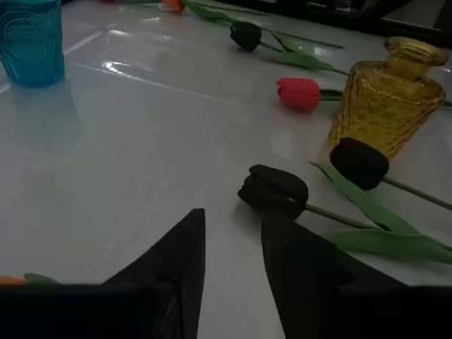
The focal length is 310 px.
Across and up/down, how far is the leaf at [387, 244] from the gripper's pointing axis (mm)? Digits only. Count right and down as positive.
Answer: [110, 60]
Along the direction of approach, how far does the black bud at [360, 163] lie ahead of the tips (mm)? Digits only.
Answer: 124
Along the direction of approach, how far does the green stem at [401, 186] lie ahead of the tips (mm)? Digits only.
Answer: 134
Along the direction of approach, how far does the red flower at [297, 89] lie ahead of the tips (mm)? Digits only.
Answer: 241
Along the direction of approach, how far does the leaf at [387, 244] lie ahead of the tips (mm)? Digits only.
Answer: 79
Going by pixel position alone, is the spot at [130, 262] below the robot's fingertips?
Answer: yes
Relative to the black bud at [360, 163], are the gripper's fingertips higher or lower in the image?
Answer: lower
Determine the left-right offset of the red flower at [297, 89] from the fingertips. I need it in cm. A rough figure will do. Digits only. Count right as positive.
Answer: 8
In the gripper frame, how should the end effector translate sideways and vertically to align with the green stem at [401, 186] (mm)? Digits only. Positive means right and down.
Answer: [148, 41]
